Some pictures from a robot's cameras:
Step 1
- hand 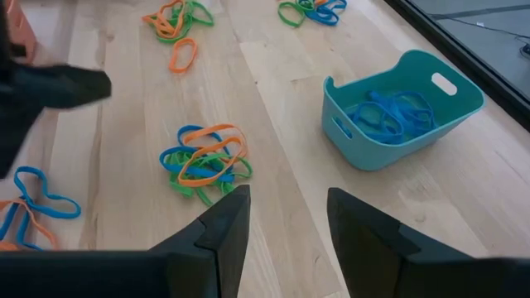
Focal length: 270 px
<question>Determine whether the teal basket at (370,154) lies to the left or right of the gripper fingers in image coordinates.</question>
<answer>Right</answer>
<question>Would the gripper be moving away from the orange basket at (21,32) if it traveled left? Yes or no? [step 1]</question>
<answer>No</answer>
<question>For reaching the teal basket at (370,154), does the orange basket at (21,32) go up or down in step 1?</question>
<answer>Down</answer>
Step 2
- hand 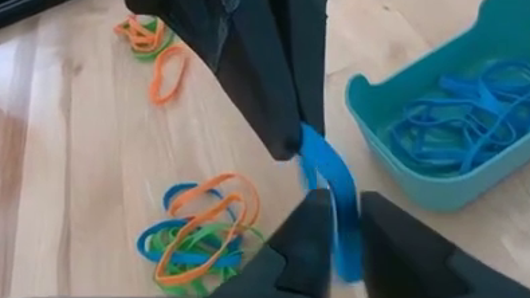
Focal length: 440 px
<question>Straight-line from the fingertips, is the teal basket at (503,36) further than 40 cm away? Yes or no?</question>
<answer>No</answer>
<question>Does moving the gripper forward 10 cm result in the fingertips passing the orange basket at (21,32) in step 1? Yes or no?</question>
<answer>No</answer>
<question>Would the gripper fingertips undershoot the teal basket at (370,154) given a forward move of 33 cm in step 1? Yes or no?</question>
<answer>No</answer>
